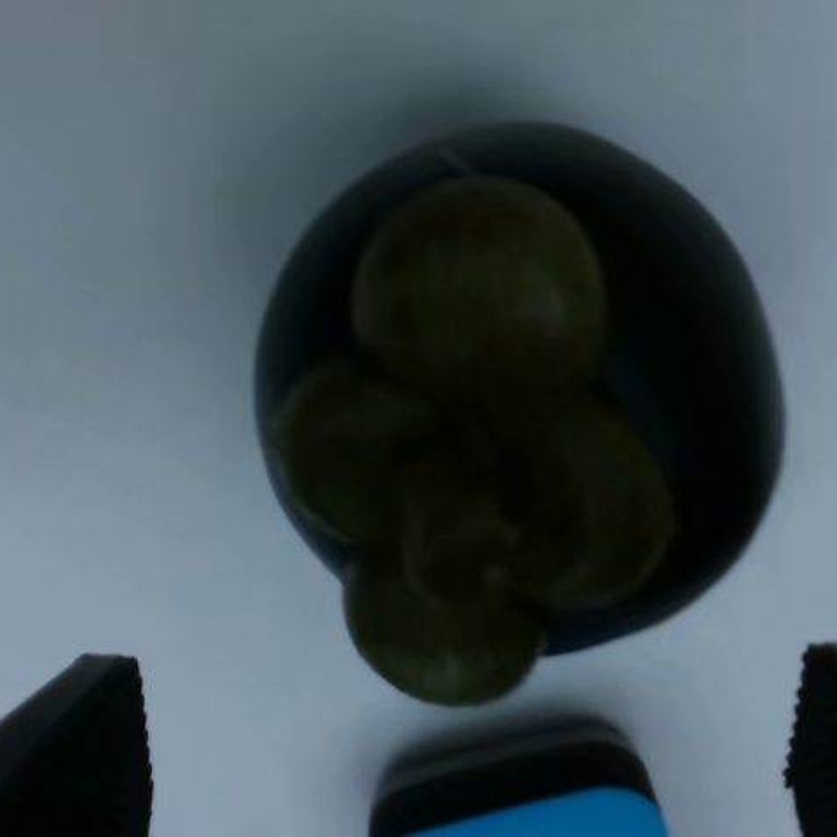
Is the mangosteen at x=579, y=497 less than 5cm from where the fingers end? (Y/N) Y.
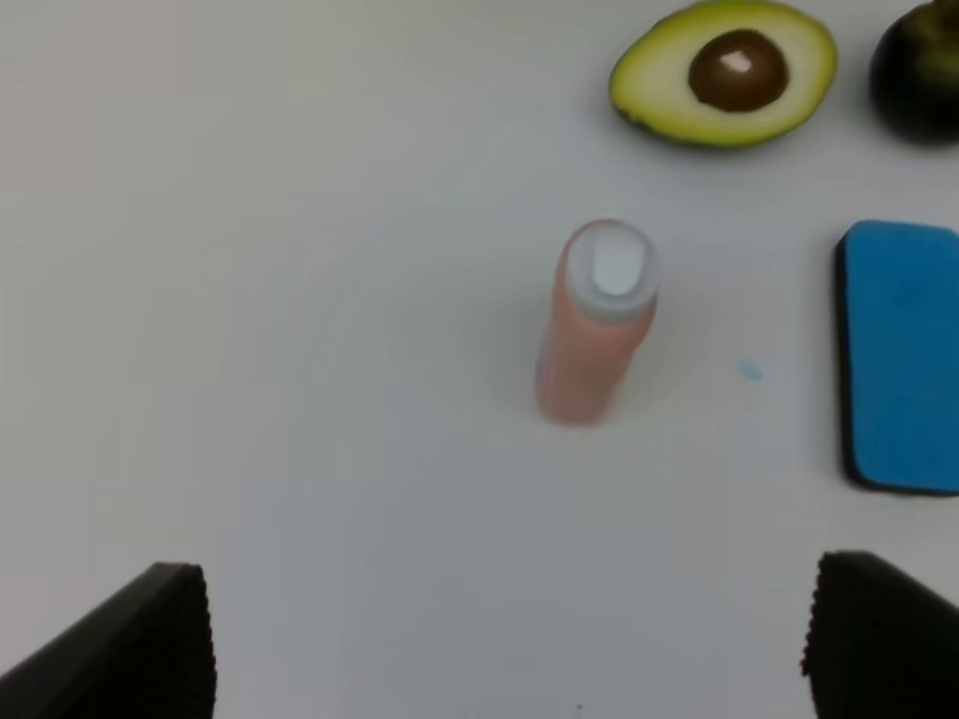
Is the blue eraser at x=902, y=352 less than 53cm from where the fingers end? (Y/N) Y.
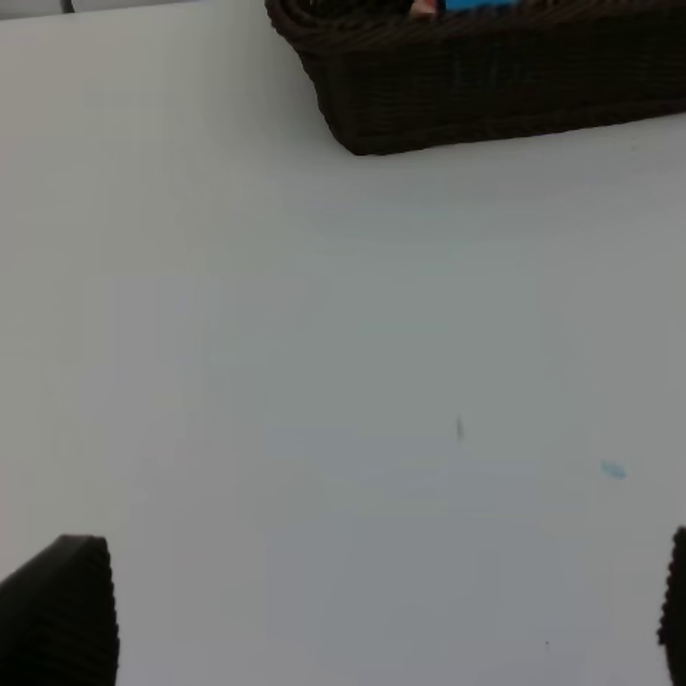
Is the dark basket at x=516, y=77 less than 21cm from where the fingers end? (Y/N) N.
